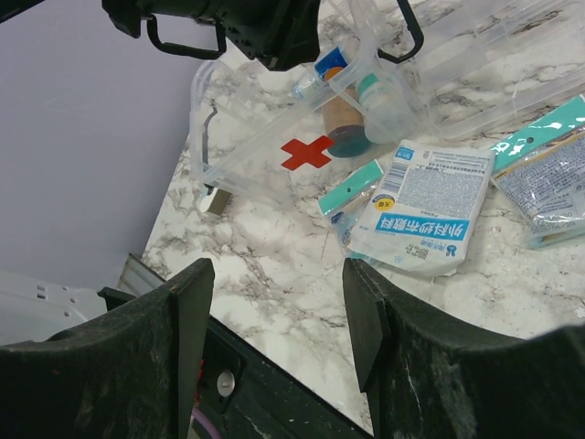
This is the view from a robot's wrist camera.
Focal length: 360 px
Q: Which one, the red cross @ (306,152) or the white-and-blue packet @ (425,206), is not the leftmost of the two?
A: the white-and-blue packet
Q: If the robot grabbed the white-and-blue packet @ (425,206) when it meant to grab the red cross @ (306,152), did it err to the right or left?
A: right
